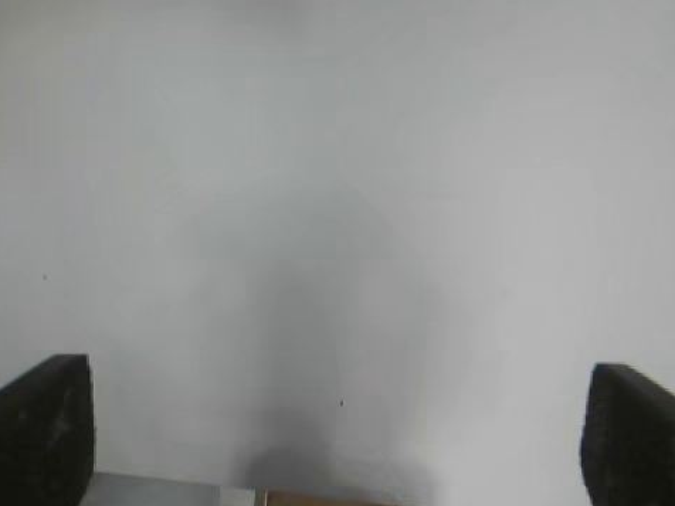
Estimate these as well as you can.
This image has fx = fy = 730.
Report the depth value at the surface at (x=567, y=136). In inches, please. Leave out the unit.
10.9
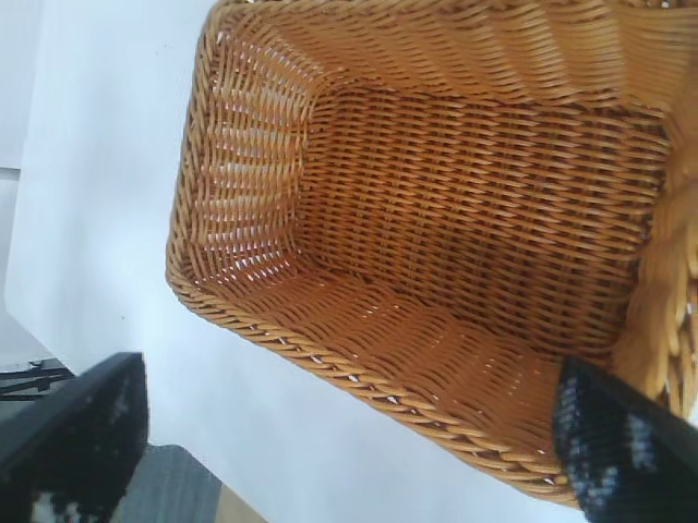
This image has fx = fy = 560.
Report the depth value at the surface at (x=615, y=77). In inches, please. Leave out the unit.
9.9
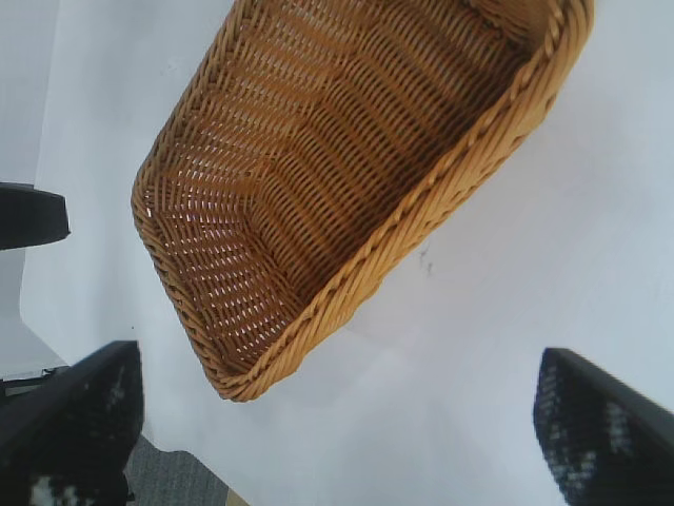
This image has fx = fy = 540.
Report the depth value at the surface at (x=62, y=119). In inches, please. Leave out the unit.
25.5
